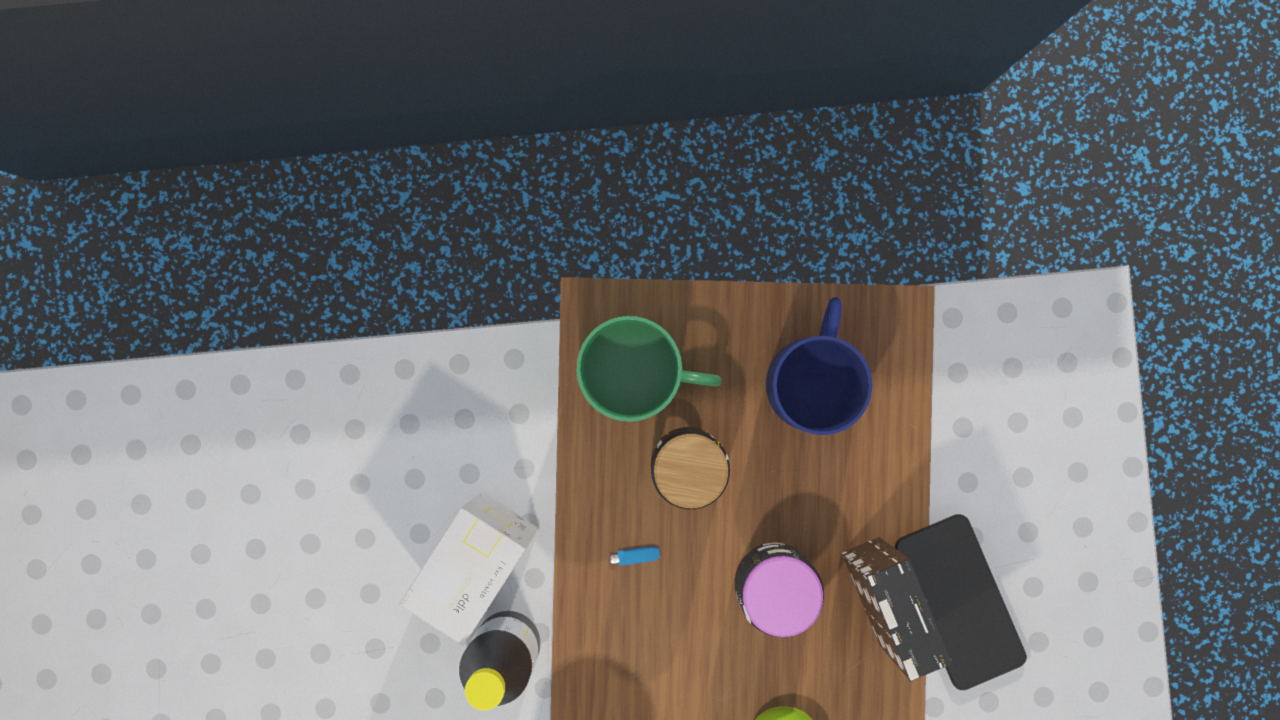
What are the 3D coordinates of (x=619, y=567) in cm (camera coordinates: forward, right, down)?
(154.6, -1.9, 19.0)

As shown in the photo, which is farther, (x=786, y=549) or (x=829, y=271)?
(x=829, y=271)

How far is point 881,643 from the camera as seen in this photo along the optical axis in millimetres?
1511

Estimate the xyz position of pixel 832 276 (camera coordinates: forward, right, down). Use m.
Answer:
(2.167, 0.247, -0.107)

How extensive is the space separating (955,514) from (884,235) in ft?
2.277

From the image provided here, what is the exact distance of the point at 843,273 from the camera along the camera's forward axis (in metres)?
2.167

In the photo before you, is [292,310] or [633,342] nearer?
[633,342]

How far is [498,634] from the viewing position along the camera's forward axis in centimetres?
141.1

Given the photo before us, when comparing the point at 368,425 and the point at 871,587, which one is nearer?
the point at 871,587

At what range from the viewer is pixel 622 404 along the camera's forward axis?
1542 mm

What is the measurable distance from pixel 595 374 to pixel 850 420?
239mm

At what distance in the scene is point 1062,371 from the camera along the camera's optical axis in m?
1.548

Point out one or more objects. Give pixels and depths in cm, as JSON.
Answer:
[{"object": "box", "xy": [469, 567], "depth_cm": 136.8}, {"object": "plug", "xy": [635, 555], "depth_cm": 153.8}]

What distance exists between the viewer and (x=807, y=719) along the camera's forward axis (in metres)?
1.502

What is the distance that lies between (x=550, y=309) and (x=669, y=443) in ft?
2.493

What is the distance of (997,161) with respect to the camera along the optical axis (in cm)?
216.7

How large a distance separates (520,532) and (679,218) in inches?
31.93

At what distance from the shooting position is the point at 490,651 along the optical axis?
4.538 feet
